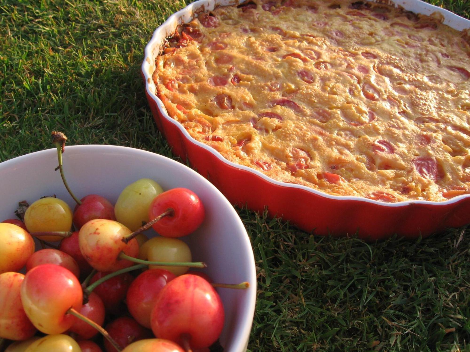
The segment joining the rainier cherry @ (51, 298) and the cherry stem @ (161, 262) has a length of 4 centimetres.
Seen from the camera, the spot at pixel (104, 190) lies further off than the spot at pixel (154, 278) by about 4 centimetres.
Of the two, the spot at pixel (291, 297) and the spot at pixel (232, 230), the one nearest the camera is the spot at pixel (232, 230).
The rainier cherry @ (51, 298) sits 20 centimetres from the camera.
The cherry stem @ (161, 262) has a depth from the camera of 22 centimetres.
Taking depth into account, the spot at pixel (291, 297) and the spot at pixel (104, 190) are 10 centimetres apart.
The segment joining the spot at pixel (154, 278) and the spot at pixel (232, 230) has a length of 3 centimetres.
